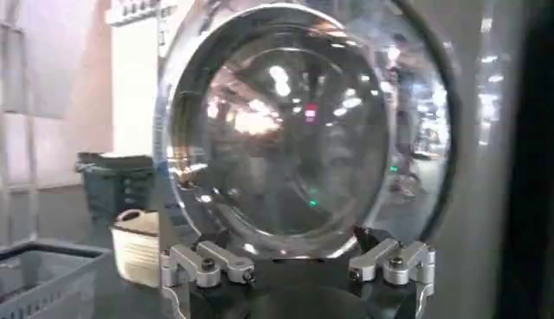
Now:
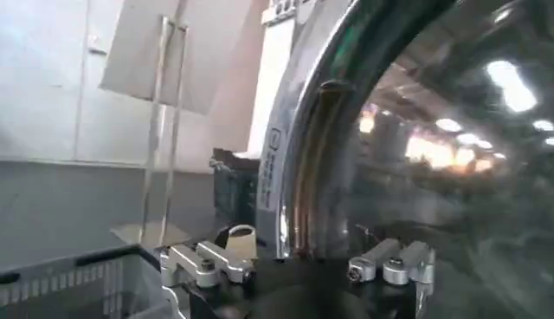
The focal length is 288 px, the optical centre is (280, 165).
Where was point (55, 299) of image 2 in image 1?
out of view
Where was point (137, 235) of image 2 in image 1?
hidden
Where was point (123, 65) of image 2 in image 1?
out of view
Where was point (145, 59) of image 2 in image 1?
out of view
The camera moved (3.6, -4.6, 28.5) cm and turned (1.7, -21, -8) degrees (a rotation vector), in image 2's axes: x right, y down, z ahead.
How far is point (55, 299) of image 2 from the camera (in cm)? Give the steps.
In image 1: out of view, so can't triangulate
Depth ~ 60.8 cm
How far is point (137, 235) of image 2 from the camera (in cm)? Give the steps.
In image 1: hidden, so can't triangulate
Depth ~ 134.7 cm
